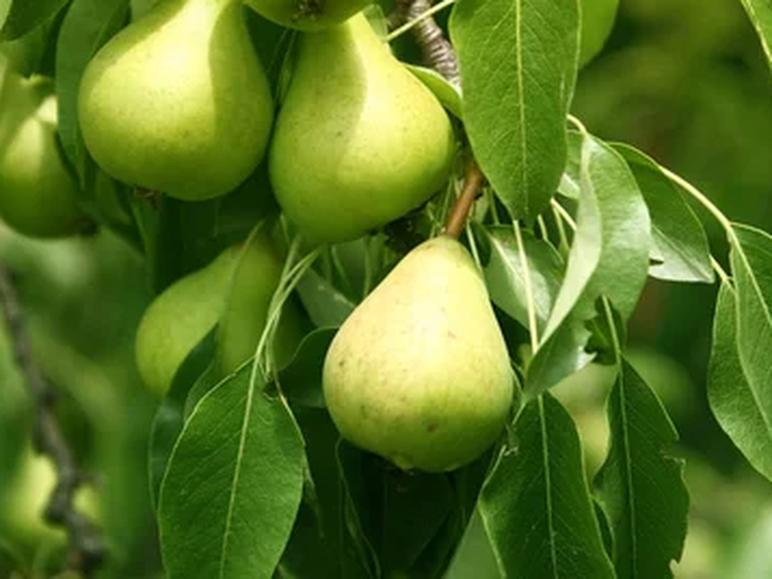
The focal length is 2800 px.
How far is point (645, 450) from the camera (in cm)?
94.2
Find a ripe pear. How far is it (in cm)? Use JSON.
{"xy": [180, 93], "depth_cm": 89.8}
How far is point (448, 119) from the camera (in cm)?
92.3
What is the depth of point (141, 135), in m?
0.894
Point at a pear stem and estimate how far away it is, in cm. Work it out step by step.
Location: (466, 202)
Endpoints: (450, 236), (476, 165)
Size in pixels = sqrt((476 - 450)^2 + (236 - 165)^2) = 76 px
Physical size: about 2.5 cm
Distance = focal length * physical size / size in pixels = 2800 * 2.5 / 76 = 92.1 cm
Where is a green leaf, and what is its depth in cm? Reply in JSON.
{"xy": [520, 57], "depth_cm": 90.8}
